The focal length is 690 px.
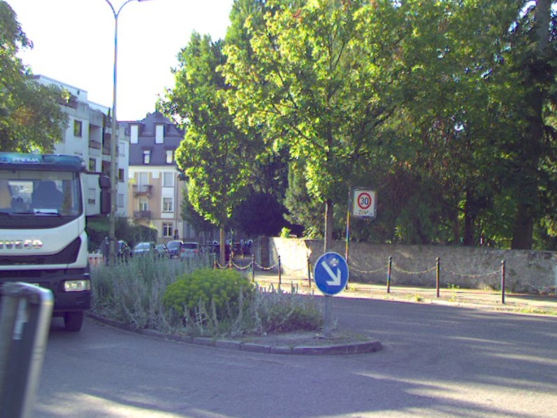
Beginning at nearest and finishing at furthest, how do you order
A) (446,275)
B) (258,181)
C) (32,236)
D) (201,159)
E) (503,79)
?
(32,236) < (446,275) < (503,79) < (201,159) < (258,181)

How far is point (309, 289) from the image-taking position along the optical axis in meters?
11.7

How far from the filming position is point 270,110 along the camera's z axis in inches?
967

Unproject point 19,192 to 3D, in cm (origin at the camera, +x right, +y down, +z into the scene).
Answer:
(-454, -28, 1176)

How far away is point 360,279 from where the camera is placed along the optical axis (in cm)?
2551

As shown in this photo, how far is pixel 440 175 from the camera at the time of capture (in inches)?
1032

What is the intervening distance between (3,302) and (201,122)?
21.5 m

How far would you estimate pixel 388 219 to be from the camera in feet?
78.9

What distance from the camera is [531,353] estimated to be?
929 centimetres

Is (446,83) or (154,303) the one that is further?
(446,83)

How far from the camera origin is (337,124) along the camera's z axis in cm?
2395

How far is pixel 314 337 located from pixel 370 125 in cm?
1262

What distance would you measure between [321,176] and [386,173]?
398cm

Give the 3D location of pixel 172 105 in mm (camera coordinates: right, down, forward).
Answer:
(-4866, -4553, 31409)

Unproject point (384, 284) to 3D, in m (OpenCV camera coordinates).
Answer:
(3.43, 2.42, 23.31)

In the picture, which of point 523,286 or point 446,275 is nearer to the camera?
point 523,286

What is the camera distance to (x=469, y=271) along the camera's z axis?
871 inches

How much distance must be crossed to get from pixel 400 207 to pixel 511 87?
5.32 metres

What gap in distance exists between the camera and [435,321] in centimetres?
1287

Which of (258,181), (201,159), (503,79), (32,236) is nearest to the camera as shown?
(32,236)

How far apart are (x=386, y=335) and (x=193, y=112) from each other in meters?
22.4

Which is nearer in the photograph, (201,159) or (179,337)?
(179,337)

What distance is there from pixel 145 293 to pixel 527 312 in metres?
8.22
